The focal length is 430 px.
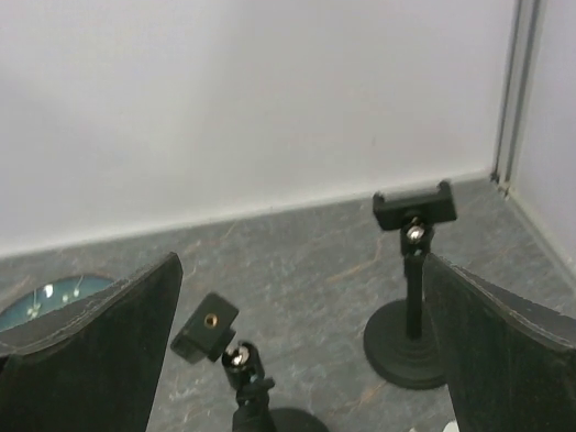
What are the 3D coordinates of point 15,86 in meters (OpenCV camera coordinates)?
(-0.378, -0.181, 0.603)

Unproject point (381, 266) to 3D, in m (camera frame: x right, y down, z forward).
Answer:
(0.129, 0.069, 0.585)

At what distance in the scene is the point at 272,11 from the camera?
21.96 inches

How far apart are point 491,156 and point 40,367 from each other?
2.482 feet

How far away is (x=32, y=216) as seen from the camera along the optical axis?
739 mm

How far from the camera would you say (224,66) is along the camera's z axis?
0.599 metres

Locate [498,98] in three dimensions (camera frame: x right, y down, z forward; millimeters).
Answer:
(328, -183, 647)

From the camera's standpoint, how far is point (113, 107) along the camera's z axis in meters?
0.629

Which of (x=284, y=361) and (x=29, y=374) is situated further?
(x=284, y=361)

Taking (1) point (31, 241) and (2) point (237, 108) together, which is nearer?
(2) point (237, 108)

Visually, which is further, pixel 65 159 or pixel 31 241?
pixel 31 241

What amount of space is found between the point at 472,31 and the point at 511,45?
64 mm

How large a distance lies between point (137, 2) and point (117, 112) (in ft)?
0.528

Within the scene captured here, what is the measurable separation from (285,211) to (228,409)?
334 mm

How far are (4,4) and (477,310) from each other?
0.659 m

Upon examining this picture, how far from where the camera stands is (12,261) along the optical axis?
73.9 centimetres

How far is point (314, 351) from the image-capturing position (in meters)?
0.502

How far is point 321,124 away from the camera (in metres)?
0.661

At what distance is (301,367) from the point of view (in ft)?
1.604

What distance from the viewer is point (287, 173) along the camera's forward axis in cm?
71.2

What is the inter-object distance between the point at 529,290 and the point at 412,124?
0.299 metres

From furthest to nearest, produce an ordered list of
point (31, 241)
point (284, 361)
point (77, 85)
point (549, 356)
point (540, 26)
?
point (31, 241) → point (77, 85) → point (540, 26) → point (284, 361) → point (549, 356)

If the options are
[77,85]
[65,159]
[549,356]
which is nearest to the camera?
[549,356]
